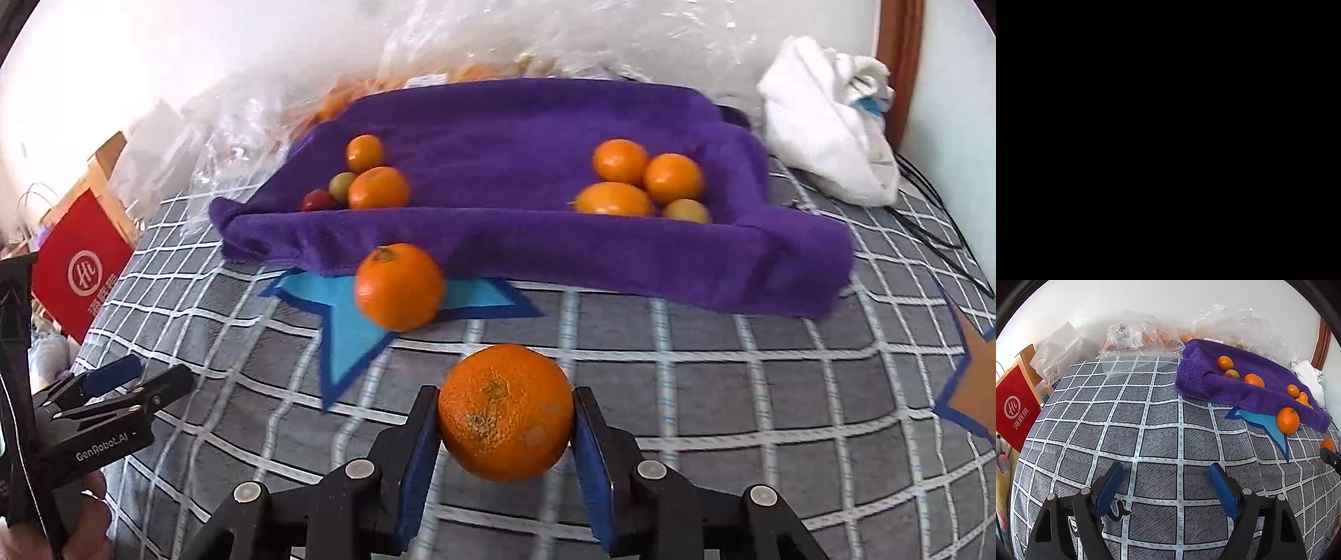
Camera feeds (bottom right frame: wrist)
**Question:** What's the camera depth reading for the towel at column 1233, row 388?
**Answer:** About 14.9 centimeters

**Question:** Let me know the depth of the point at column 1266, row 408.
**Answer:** About 15.6 centimeters

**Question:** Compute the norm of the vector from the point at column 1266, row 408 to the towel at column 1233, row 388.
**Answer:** About 6.8 centimeters

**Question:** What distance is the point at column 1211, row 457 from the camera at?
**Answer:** About 12.1 centimeters

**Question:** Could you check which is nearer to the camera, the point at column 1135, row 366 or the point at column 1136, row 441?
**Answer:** The point at column 1136, row 441

